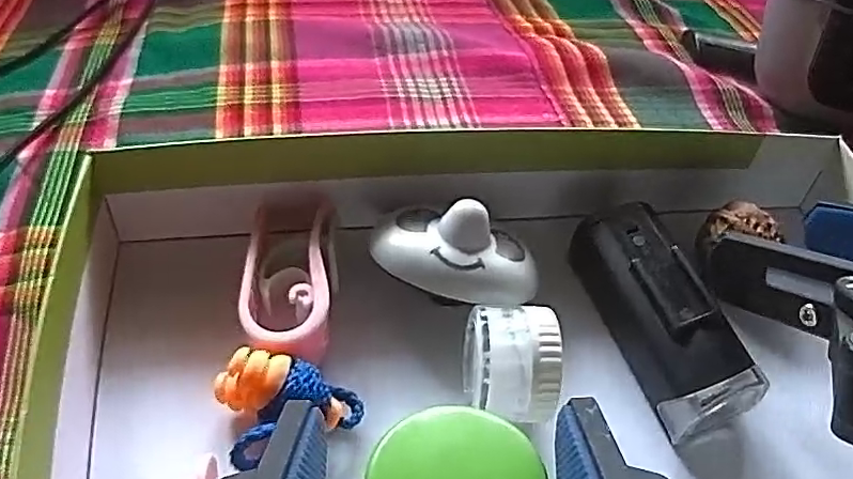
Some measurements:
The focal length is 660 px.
Moving a pointer rightward across the image, is the white cap at (513, 350) reached after the pink clip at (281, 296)?

Yes

Suppose the pink clip gets nudged to the left in the picture; would it end up more centred?

No

